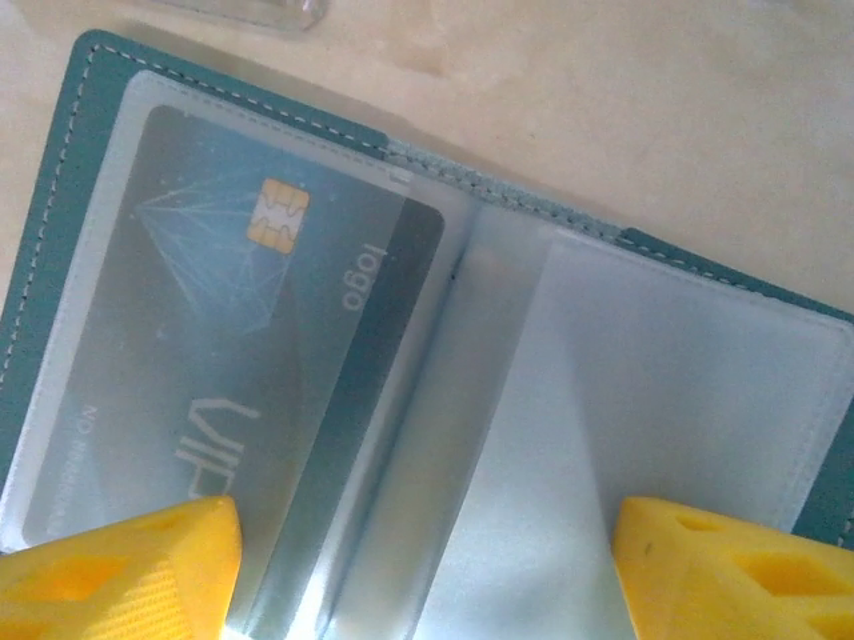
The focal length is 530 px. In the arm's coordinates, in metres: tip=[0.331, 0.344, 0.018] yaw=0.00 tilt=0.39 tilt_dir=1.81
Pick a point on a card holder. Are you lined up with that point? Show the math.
Card holder: pixel (547, 367)
Spot straight below the gripper: (430, 523)
Gap right in the picture ≈ 0.020 m
Gap up in the picture ≈ 0.029 m
Picture right, in the arm's axes = (cos(yaw), sin(yaw)) = (cos(0.00), sin(0.00)) = (1.000, 0.000)
Picture up, in the arm's axes = (-sin(yaw), cos(yaw)) = (0.000, 1.000)
Move = gap right · picture right + gap up · picture up = 0.020 · (1.000, 0.000) + 0.029 · (0.000, 1.000) = (0.020, 0.029) m
Target = tip + move = (0.331, 0.344) + (0.020, 0.029) = (0.351, 0.373) m
Distance to move = √(0.020² + 0.029²) = 0.035 m
Lined up (within 0.02 m)? 0.035 ≥ 0.02, so no
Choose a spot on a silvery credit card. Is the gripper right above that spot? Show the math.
Silvery credit card: pixel (259, 279)
Spot straight below the gripper: (430, 523)
Gap right in the picture ≈ -0.029 m
Gap up in the picture ≈ 0.044 m
Picture right, in the arm's axes = (cos(yaw), sin(yaw)) = (cos(0.00), sin(0.00)) = (1.000, 0.000)
Picture up, in the arm's axes = (-sin(yaw), cos(yaw)) = (0.000, 1.000)
Move = gap right · picture right + gap up · picture up = -0.029 · (1.000, 0.000) + 0.044 · (0.000, 1.000) = (-0.029, 0.044) m
Target = tip + move = (0.331, 0.344) + (-0.029, 0.044) = (0.302, 0.388) m
Distance to move = √((-0.029)² + 0.044²) = 0.053 m
Lined up (within 0.02 m)? 0.053 ≥ 0.02, so no
